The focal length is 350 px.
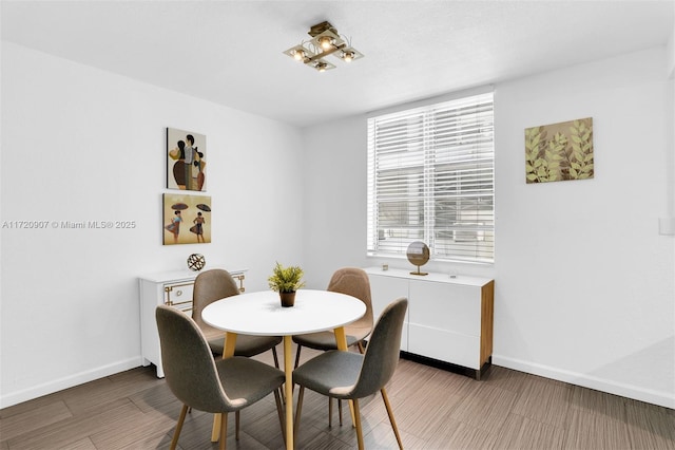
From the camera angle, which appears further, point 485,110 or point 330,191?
point 330,191

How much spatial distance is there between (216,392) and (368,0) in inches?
86.3

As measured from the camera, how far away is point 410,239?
3.80 metres

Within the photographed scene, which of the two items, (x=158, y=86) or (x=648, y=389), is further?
(x=158, y=86)

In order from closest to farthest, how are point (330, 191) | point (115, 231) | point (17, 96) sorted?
point (17, 96) < point (115, 231) < point (330, 191)

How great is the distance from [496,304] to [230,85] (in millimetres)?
3209

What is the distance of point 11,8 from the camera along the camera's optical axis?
6.86ft

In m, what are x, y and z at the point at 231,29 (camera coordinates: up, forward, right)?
(1.30, 2.29, -0.70)

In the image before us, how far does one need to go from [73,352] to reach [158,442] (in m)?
1.30

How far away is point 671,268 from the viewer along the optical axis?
2471 mm

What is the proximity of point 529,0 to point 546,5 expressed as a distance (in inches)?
5.2

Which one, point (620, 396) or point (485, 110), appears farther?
point (485, 110)

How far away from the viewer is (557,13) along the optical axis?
2.10 meters

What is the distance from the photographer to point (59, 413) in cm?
241

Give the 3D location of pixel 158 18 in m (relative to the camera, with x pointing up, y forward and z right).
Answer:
(1.29, 2.17, -1.12)

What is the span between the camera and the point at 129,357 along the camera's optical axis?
10.2ft

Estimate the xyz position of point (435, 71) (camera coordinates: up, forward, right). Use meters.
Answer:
(1.30, 2.93, 0.83)

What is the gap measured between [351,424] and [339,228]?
2.46 meters

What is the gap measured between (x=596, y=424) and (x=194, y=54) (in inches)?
151

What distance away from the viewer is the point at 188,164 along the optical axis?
3.51 metres

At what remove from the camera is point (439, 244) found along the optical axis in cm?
358

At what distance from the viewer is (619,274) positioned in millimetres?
2648

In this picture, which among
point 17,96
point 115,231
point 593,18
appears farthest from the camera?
point 115,231
